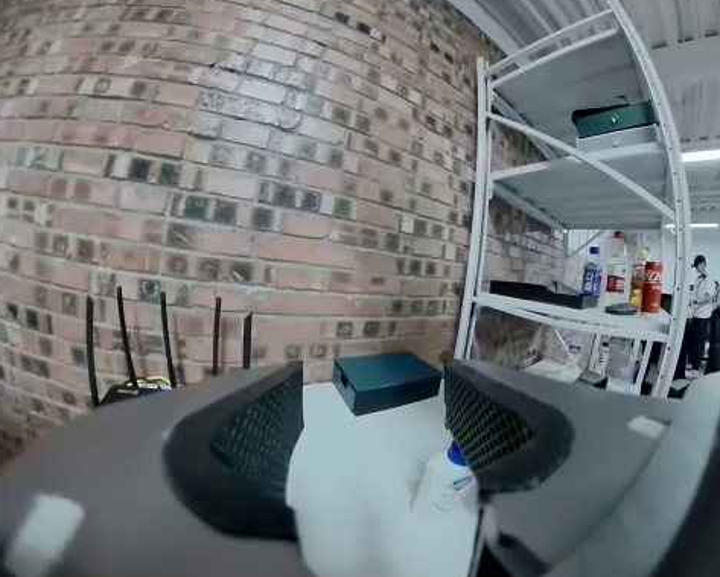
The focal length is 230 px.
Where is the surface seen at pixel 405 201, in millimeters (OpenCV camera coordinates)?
(128, -244, 606)

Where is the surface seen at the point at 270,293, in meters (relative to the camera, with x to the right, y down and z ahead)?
(-0.199, 0.013, 0.501)

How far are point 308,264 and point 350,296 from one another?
136 mm

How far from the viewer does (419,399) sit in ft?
1.78

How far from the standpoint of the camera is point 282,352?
0.54 m

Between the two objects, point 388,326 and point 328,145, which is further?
point 388,326

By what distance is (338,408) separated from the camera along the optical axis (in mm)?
494

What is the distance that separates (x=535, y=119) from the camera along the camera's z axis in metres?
0.72

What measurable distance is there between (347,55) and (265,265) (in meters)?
0.62

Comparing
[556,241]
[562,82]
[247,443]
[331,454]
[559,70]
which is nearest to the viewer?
[247,443]

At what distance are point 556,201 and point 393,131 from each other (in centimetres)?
74.8

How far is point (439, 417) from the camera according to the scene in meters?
0.48

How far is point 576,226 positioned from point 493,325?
0.84m

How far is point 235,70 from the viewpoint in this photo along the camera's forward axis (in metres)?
0.36

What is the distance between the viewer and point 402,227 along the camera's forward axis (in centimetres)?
61.7

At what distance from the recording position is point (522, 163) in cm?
85.6

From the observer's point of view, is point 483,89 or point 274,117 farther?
point 483,89

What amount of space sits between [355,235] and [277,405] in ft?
1.67

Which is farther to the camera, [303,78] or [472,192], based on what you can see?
[472,192]

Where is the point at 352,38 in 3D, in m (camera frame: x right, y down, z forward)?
(-0.040, -0.718, 0.437)

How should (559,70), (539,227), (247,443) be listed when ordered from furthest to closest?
1. (539,227)
2. (559,70)
3. (247,443)

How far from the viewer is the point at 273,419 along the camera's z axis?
0.08 metres

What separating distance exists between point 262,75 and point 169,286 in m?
0.52
